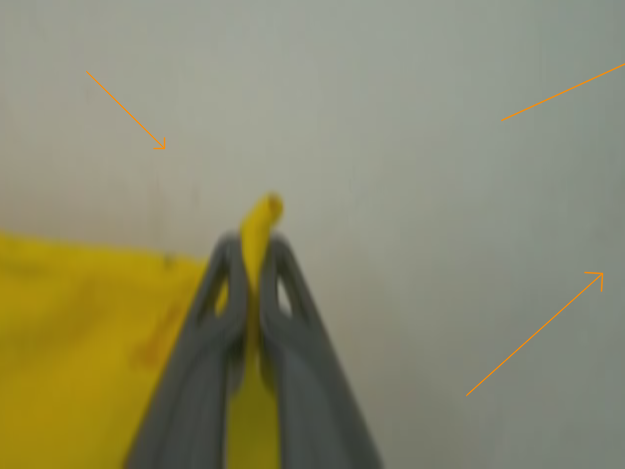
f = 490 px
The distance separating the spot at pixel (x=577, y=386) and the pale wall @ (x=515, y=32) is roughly 14.3 cm.
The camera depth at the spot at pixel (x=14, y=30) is 16.0 cm.
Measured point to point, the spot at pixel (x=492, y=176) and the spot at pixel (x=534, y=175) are 1.5 cm apart.
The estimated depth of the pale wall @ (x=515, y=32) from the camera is 16.9 cm.
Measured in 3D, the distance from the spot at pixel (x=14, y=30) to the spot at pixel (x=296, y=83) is 10.5 cm.
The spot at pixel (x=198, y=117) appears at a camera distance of 17.1 cm.
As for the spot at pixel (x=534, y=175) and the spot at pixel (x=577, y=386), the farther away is the spot at pixel (x=577, y=386).
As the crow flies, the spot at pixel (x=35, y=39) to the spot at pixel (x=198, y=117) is 6.7 cm.
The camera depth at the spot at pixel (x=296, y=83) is 17.0 cm.
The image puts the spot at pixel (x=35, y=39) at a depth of 16.1 cm.
